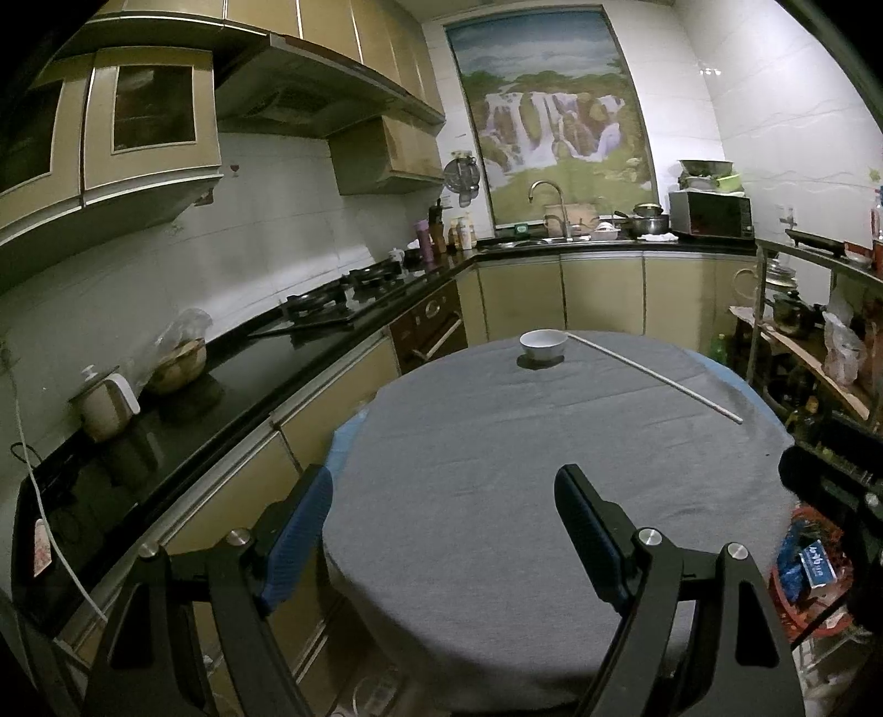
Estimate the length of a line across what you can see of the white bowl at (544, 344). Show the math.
Physical size ≈ 10.0 cm
Edge pixels: (521, 345), (564, 345)
Size in pixels = 564 - 521 = 43 px
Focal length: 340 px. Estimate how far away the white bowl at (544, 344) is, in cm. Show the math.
Distance = focal length · physical size / size in pixels = 340 · 10.0 / 43 = 79.1 cm
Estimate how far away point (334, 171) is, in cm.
143.9
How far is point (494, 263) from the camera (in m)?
1.645
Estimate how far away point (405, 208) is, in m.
2.117
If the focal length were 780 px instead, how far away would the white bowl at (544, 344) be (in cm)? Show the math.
Distance = focal length · physical size / size in pixels = 780 · 10.0 / 43 = 181.4 cm
